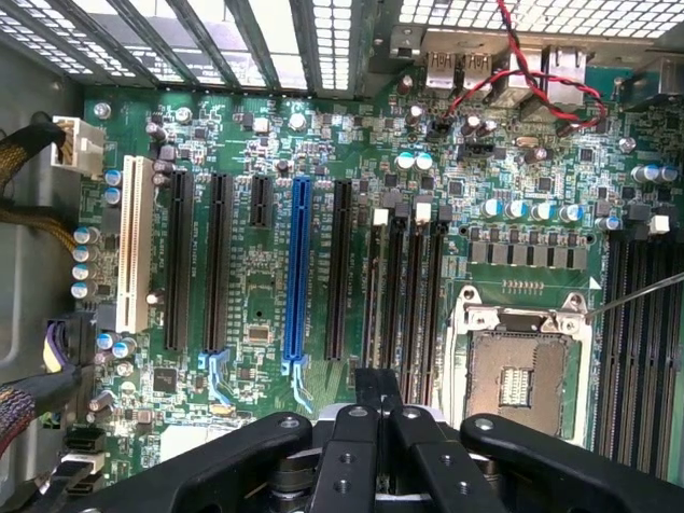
Q1. Along the viewing direction, how far away is the spot at <586, 157>, in cm? Round it.
A1. About 22cm.

Q2. Which one is deeper in the image, the spot at <571, 346> or the spot at <306, 484>?
A2. The more distant is the spot at <571, 346>.

Q3. Give me the depth of the spot at <675, 185>. [cm] Round it.
A3. 22cm from the camera.

